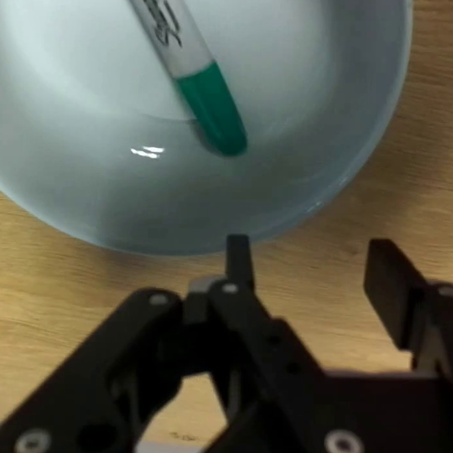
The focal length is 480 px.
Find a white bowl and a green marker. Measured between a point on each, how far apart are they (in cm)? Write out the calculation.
White bowl: pixel (67, 118), depth ~ 23.6 cm
Green marker: pixel (217, 104), depth ~ 23.4 cm
Gap in the image plane ~ 7.4 cm
Depth gap = 23.6 - 23.4 = 0.2 cm
Straight-line distance = sqrt(gap in the image plane**2 + depth gap**2) = sqrt(7.4**2 + 0.2**2) = 7.4 cm
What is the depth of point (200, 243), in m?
0.224
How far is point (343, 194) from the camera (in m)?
0.287
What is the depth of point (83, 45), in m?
0.223
